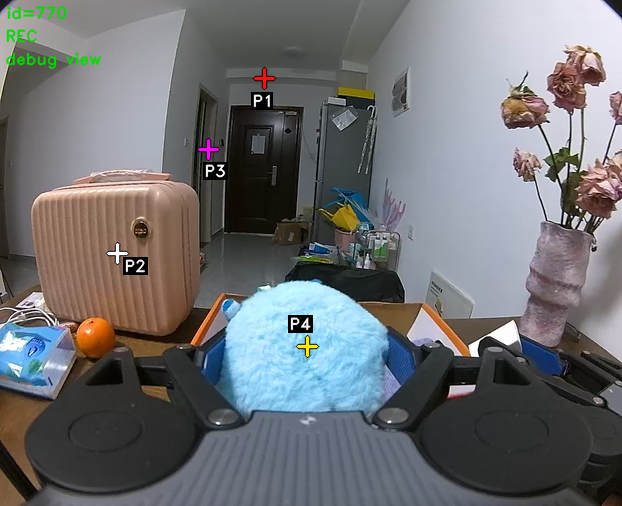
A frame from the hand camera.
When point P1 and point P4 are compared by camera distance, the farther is point P1.
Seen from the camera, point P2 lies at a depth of 0.35 meters.
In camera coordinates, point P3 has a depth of 3.55 meters.
